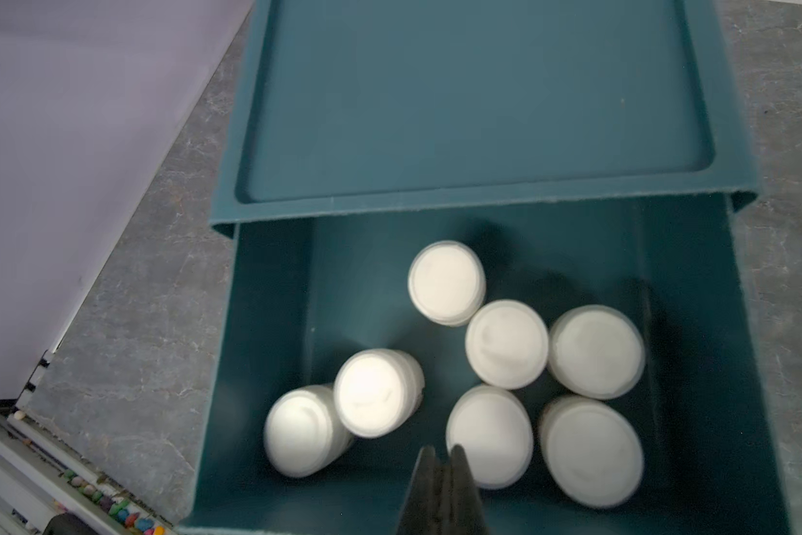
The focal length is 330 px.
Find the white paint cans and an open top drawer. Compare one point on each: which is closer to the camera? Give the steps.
White paint cans: pixel (505, 344), depth ≈ 12.9 cm
Open top drawer: pixel (271, 327), depth ≈ 15.1 cm
Depths: 12.9 < 15.1
Closer: white paint cans
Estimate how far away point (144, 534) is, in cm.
32.7
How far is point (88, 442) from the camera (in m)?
0.360
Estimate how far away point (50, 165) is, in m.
0.392
